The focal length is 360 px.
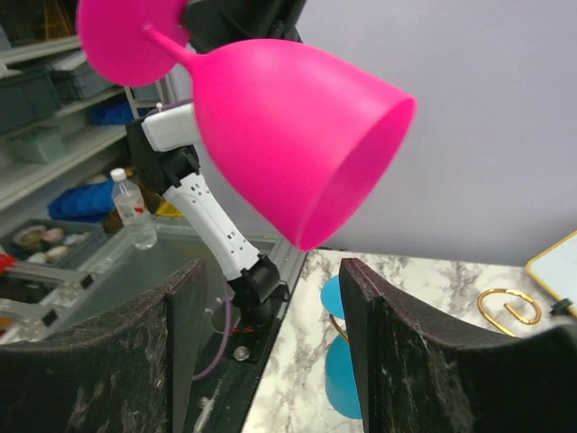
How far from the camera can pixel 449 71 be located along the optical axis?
24.99 inches

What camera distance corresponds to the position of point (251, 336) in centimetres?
68.5

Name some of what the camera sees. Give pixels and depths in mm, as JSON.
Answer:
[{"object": "bowl", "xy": [288, 144], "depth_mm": 132}]

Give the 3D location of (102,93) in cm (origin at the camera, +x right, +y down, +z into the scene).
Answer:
(-119.5, -79.3, 223.6)

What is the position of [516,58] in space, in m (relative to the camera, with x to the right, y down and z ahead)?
(0.384, -0.272, 0.596)

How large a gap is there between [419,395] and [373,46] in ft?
2.26

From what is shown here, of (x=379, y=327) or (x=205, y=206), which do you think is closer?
(x=379, y=327)

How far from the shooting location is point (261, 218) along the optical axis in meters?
0.96

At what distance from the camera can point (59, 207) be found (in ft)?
7.76

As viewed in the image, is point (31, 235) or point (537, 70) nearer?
point (537, 70)

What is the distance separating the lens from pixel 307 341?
2.200 feet

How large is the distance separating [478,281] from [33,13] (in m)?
2.57

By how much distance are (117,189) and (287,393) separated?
0.64 meters

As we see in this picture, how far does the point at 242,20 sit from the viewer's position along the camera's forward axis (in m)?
0.27

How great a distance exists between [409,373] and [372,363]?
2.9cm

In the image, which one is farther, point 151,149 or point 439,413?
point 151,149

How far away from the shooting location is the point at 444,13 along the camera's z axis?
1.934ft

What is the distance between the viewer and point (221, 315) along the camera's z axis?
2.447 feet
